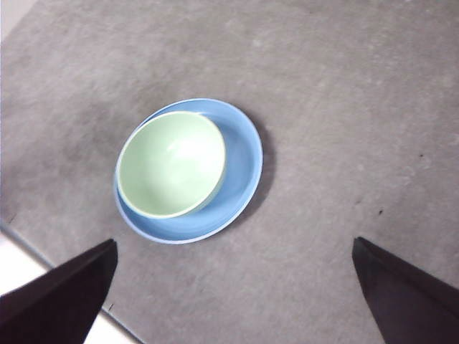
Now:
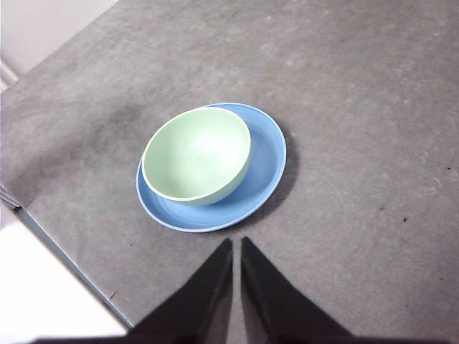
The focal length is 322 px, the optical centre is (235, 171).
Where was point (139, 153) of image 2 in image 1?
[113, 158]
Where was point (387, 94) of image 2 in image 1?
[359, 76]
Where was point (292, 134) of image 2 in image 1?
[267, 127]
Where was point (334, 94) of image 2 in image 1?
[306, 78]
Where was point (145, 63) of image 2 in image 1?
[104, 50]
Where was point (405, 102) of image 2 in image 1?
[377, 83]
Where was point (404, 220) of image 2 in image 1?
[380, 212]
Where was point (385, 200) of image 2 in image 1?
[361, 192]
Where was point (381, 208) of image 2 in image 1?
[358, 202]
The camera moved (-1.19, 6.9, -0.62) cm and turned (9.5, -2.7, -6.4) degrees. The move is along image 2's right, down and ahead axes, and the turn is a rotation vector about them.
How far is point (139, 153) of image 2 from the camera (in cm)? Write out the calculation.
Same point in image 1: (113, 158)
Lens distortion: small
Without the rotation = (113, 158) rotated by (-9.5, 2.7, 6.4) degrees = (129, 199)
Parallax in y = 199 − 153 = 46 px
Pixels from centre = 199 − 171 = 28 px
Depth = (focal length × move down − pixels from centre × move ahead) / parallax = (322 × 6.9 − 28 × (-0.62)) / 46 = (2221.8 − (-17.36)) / 46 = 2239.16 / 46 = 48.7 cm
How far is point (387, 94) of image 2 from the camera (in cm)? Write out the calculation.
Same point in image 1: (359, 76)
Lens distortion: small
Without the rotation = (359, 76) rotated by (-9.5, 2.7, 6.4) degrees = (379, 145)
Parallax in y = 145 − 94 = 51 px
Pixels from centre = 145 − 171 = -26 px
Depth = (focal length × move down − pixels from centre × move ahead) / parallax = (322 × 6.9 − (-26) × (-0.62)) / 51 = (2221.8 − 16.12) / 51 = 2205.68 / 51 = 43.2 cm
